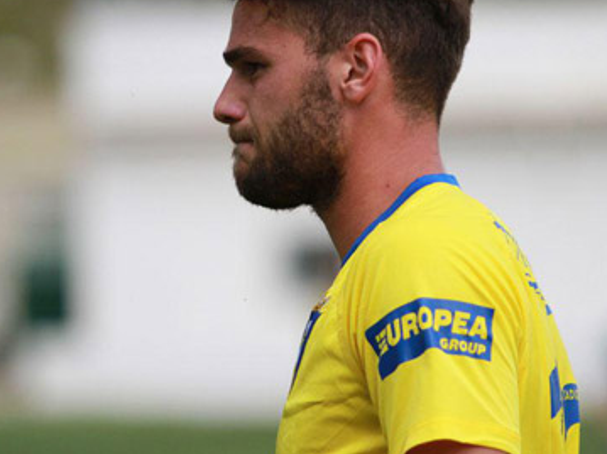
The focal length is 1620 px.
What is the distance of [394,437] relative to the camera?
8.33 feet

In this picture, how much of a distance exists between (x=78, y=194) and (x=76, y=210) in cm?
44

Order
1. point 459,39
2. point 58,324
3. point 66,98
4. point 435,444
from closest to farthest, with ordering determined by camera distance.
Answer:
point 435,444 → point 459,39 → point 58,324 → point 66,98

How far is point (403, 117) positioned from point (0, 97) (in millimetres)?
48643

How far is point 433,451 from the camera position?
2499mm

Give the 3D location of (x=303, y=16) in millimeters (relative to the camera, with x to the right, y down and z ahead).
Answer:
(0, -379, 2904)

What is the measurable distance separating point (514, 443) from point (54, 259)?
39922mm

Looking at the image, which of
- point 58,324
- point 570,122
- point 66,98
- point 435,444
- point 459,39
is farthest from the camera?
point 66,98

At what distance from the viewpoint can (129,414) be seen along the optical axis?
26.3m

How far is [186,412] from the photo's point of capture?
26.9 m

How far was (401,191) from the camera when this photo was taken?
114 inches

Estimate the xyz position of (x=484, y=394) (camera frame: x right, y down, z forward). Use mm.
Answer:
(280, 259, 2515)

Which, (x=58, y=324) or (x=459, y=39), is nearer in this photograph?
(x=459, y=39)

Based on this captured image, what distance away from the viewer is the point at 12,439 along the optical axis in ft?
71.5

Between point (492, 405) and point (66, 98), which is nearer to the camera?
point (492, 405)

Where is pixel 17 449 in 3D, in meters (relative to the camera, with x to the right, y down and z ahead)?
(-3.60, 2.81, 20.38)

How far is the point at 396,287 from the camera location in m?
2.56

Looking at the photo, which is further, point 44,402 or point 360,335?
point 44,402

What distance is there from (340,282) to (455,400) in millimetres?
361

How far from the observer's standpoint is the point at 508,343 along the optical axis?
259 cm

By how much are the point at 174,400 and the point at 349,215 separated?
26368 mm

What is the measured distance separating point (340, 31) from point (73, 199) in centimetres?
3321

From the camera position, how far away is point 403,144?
2911 mm
